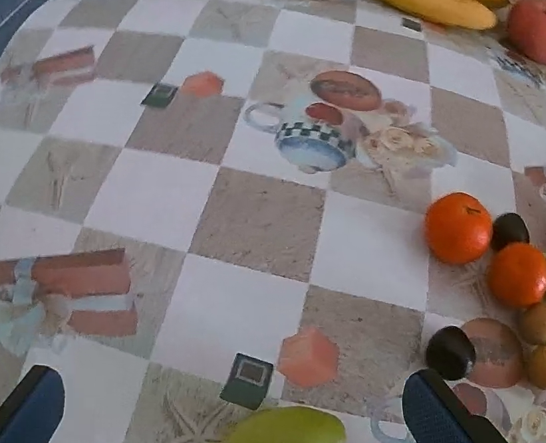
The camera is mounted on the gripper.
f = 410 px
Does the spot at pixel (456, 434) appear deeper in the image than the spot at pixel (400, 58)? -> no
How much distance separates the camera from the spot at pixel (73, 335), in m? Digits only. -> 0.192
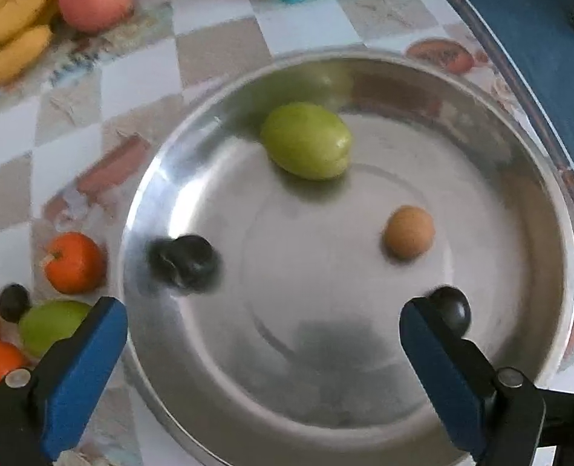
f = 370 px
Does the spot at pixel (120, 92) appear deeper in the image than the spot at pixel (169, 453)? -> yes
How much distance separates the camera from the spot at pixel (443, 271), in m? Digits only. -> 0.188
